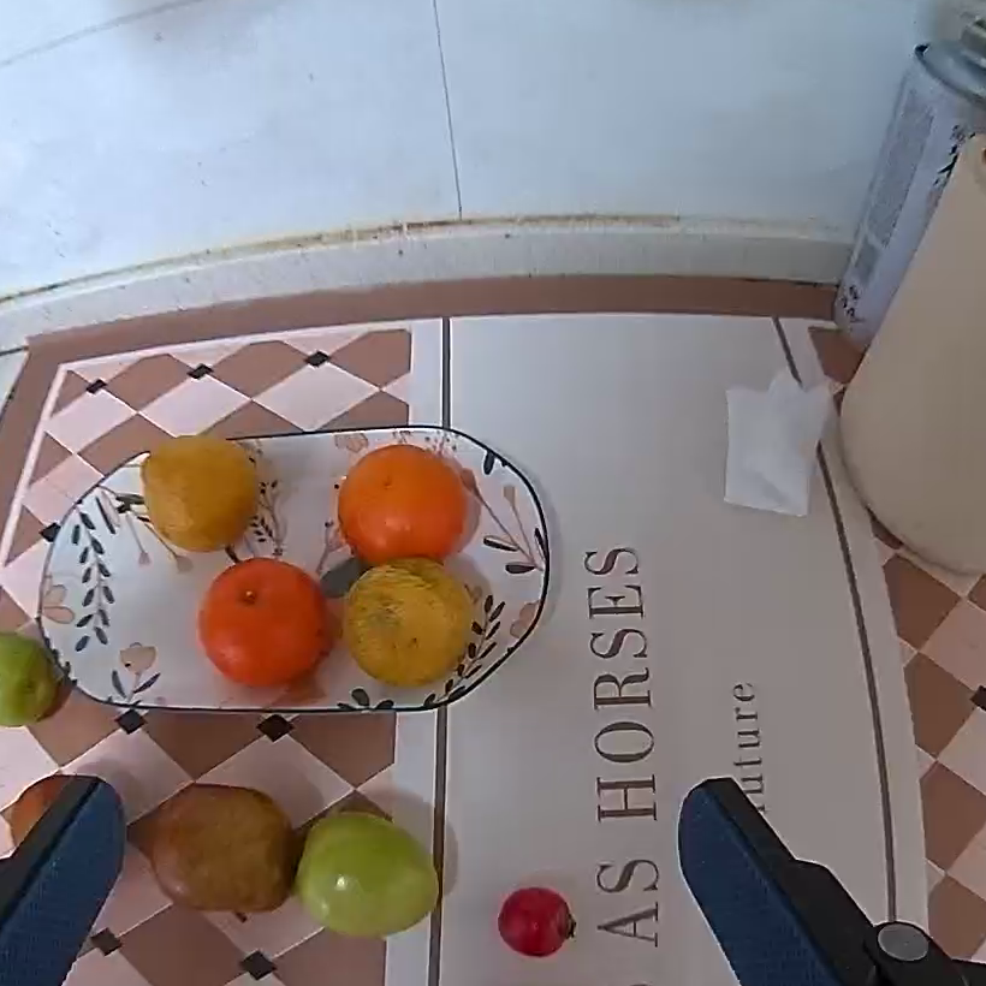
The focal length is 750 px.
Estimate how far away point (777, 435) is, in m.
0.375
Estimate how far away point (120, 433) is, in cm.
47.0
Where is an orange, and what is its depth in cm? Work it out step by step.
Location: (401, 504)
Opposite edges: (337, 510), (465, 496)
Span in the image = sqrt((465 - 337)**2 + (510 - 496)**2) = 129 px
True span ~ 6.2 cm
Depth = focal length * true span / span in the image = 750 * 6.2 / 129 = 36.0 cm
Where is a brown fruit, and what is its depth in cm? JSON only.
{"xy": [220, 845], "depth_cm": 28.7}
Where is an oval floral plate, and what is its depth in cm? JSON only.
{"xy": [119, 590], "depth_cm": 40.6}
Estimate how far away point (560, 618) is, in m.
0.371
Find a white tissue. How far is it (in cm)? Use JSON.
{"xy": [774, 427], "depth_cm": 37.6}
